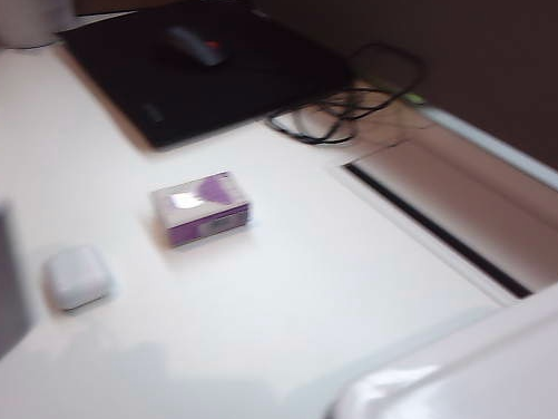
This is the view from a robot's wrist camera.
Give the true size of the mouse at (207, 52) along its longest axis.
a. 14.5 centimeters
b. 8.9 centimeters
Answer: b
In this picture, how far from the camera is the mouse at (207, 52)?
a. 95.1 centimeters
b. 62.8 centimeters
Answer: b
